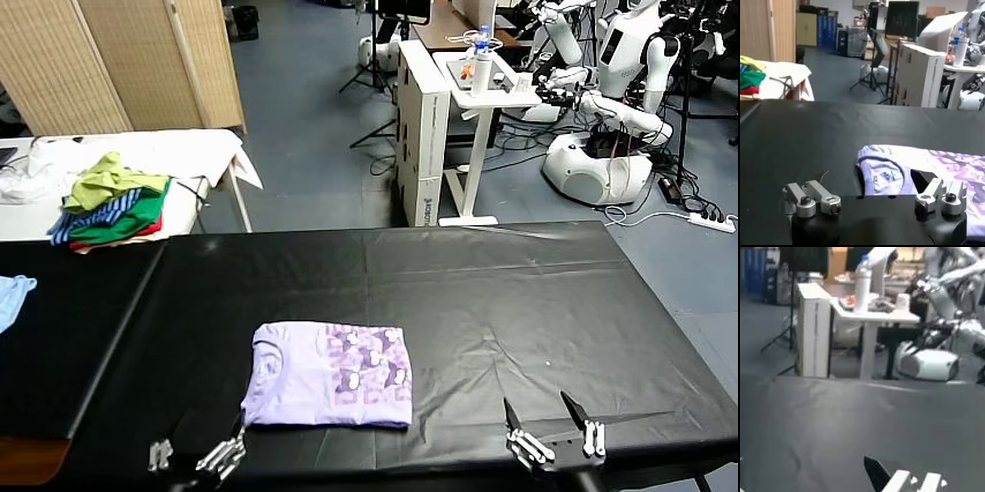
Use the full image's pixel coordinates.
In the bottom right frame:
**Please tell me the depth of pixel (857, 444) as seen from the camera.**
Approx. 0.51 meters

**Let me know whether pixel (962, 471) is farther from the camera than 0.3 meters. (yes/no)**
Yes

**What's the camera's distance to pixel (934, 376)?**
Approx. 3.04 meters

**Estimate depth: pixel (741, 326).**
Approx. 4.44 meters

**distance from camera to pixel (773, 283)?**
Approx. 6.62 meters

